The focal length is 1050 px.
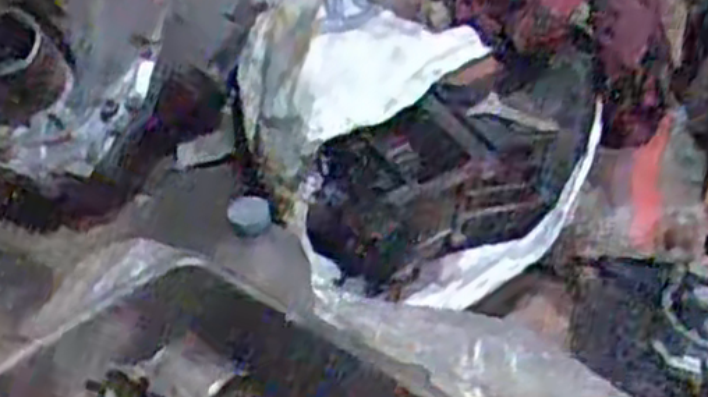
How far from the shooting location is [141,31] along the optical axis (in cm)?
122.5

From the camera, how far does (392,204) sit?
1.164 metres

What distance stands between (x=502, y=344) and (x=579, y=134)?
0.926 ft

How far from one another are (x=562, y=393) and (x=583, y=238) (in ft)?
0.803

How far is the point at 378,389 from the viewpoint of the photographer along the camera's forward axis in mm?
798

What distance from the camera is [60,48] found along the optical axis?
1.131 m

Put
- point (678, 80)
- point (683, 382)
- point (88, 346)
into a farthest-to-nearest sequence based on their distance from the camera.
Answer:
1. point (678, 80)
2. point (683, 382)
3. point (88, 346)

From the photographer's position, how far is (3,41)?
112.6 cm

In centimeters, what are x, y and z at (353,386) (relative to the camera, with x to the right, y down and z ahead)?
(-0.1, 14.4, 79.8)

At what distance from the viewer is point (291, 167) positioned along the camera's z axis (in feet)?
3.700

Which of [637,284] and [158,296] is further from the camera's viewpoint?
[637,284]

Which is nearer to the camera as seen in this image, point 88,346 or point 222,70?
point 88,346

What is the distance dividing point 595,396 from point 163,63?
622mm

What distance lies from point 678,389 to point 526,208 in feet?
0.848

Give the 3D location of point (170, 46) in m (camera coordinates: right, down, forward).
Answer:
(-0.219, -0.181, 1.260)

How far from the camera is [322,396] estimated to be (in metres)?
0.800

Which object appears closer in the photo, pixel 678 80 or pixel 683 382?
pixel 683 382

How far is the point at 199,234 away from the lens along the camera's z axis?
4.092 feet

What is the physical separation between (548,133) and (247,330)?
1.688ft

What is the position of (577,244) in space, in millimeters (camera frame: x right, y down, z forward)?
(260, 54, 1216)

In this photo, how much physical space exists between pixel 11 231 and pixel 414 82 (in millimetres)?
503

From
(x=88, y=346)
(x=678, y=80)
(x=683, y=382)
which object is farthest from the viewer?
(x=678, y=80)

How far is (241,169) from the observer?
117.0 centimetres
